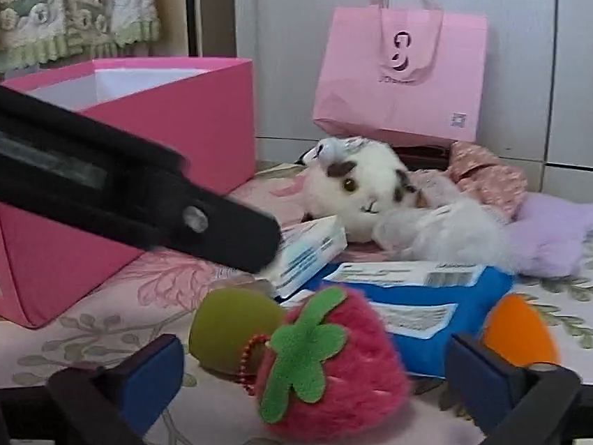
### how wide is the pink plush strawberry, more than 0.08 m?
Nope

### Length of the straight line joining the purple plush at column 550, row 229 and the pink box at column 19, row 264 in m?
0.307 m

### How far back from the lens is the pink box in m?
0.241 m

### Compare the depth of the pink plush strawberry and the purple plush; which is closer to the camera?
The pink plush strawberry

